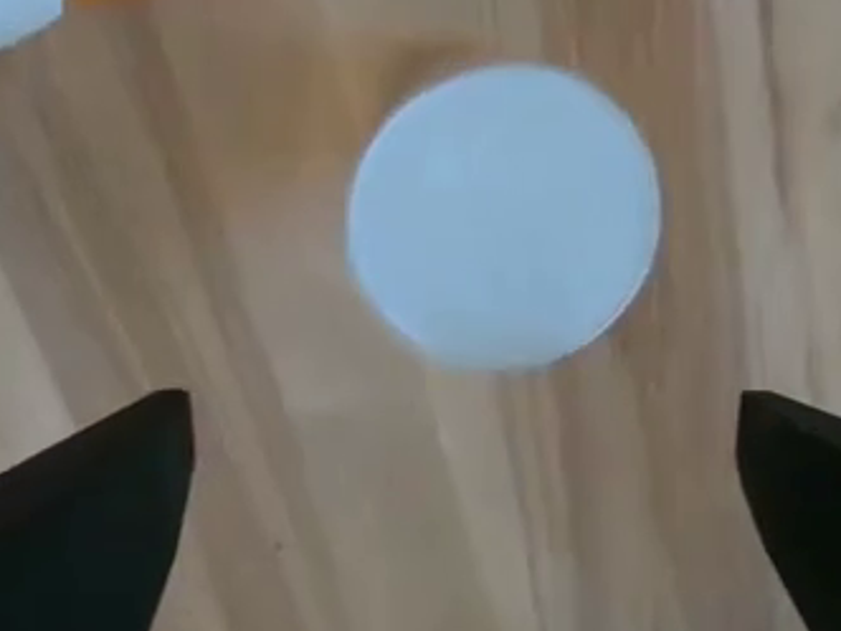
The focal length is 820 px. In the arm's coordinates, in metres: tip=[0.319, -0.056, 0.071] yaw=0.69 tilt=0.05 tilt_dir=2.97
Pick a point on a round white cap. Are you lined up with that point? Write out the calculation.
Round white cap: pixel (505, 216)
Spot straight below the gripper: (469, 376)
Gap right in the image ≈ 0.003 m
Gap up in the image ≈ 0.024 m
Image right, in the arm's axes = (cos(yaw), sin(yaw)) = (cos(0.69), sin(0.69)) = (0.771, 0.637)
Image up, in the arm's axes = (-sin(yaw), cos(yaw)) = (-0.637, 0.771)
Move = gap right × image right + gap up × image up = 0.003 × (0.771, 0.637) + 0.024 × (-0.637, 0.771) = (-0.013, 0.020) m
Goal = tip + move = (0.319, -0.056) + (-0.013, 0.020) = (0.306, -0.036) m
Distance to move = √((-0.013)² + 0.020²) = 0.024 m
Lined up (within 0.02 m)? 0.024 ≥ 0.02, so no
